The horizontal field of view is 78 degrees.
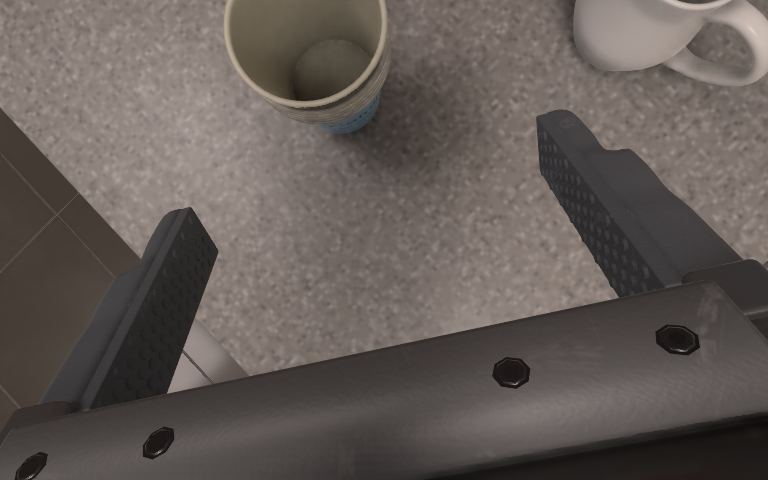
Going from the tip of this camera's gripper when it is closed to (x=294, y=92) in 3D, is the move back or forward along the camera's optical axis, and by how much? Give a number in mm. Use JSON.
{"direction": "forward", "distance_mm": 161}

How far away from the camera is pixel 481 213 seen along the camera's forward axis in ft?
1.113

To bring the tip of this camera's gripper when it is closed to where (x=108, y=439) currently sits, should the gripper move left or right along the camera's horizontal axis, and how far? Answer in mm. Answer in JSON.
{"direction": "left", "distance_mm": 35}

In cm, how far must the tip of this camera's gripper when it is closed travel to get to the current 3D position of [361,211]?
19.1

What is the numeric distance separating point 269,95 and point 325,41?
0.108 meters

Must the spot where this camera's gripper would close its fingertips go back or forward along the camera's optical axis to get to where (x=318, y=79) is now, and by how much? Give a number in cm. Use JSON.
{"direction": "forward", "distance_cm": 16.0}

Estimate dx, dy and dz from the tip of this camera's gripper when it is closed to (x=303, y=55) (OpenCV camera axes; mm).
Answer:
(-47, -105, 160)

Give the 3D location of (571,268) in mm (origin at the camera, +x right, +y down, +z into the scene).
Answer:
(133, 20, 336)

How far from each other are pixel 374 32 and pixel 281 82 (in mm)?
67

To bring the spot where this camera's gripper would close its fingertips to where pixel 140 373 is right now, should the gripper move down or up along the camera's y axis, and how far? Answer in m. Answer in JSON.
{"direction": "down", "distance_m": 0.048}

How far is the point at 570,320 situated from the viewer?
0.215ft

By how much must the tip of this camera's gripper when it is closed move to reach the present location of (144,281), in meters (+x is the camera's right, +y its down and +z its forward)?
(-0.057, 0.028, -0.027)

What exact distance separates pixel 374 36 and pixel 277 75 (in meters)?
0.064

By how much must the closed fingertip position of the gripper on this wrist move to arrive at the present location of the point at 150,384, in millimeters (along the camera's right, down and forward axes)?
(-50, 51, -40)

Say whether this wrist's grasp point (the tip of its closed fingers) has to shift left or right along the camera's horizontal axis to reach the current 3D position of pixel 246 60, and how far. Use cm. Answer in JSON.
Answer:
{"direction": "left", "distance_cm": 6.3}

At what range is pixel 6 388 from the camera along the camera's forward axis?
132.5 centimetres

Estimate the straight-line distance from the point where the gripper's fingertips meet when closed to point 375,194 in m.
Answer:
0.191

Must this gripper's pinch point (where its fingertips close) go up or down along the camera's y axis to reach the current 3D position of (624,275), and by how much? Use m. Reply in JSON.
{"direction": "down", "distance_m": 0.024}

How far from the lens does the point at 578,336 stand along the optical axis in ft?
0.208

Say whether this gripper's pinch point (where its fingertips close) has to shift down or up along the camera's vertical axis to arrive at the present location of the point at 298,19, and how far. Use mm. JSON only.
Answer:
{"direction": "up", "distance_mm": 113}
